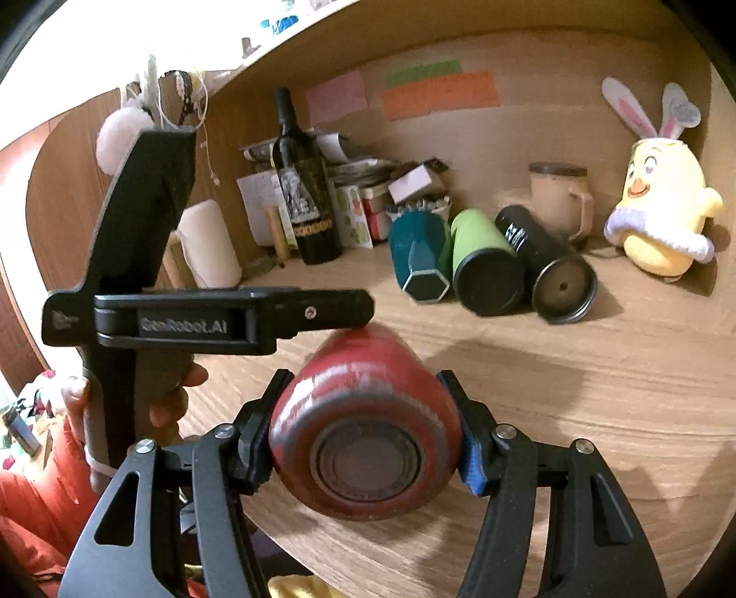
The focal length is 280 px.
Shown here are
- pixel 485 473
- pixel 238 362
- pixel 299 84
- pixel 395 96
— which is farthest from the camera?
pixel 299 84

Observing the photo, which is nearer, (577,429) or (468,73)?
(577,429)

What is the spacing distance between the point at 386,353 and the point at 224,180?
0.54 metres

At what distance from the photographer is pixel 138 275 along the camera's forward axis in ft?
0.33

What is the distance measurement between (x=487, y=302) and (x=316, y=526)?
21.7 cm

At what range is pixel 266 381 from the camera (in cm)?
22.8

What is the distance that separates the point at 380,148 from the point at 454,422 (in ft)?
1.73

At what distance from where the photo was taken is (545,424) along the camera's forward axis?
0.13m

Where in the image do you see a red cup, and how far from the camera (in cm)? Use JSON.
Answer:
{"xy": [364, 414], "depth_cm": 7.3}

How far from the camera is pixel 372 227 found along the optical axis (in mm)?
458

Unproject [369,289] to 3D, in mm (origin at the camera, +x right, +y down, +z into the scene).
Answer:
(9, -19, 341)

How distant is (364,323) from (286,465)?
0.08 meters

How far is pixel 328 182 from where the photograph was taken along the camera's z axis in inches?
16.93

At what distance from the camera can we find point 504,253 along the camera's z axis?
8.28 inches

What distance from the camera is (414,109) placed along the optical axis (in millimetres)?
404

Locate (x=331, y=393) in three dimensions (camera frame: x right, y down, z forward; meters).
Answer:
(-0.008, 0.024, 0.073)

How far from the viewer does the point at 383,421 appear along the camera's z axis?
0.240 feet

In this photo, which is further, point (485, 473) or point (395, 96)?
point (395, 96)
